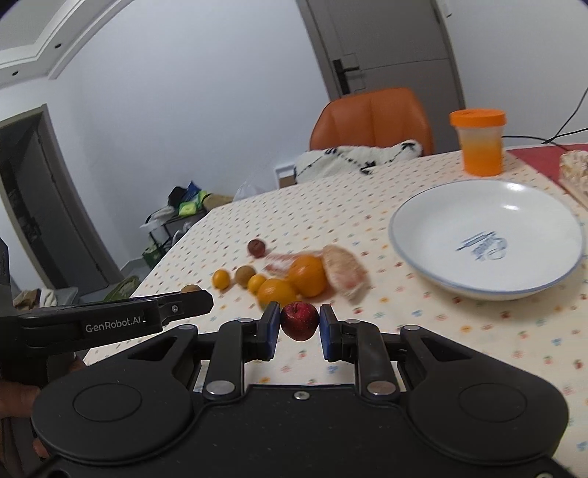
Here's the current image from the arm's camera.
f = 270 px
Distance (pixel (128,138), the small red fruit at (300,320)): 2363 millimeters.
the small red fruit at (300,320) depth (from camera): 124 millimeters.
the white plate at (434,206) distance from the orange lidded cup at (478,142): 183 millimeters.
the orange lidded cup at (478,142) camera range: 353 millimeters.
pixel (411,30) depth value: 1212 millimeters.
which farther pixel (323,399) or the white plate at (434,206): The white plate at (434,206).
extra depth of pixel (139,82) over pixel (312,360): 1357 millimeters.
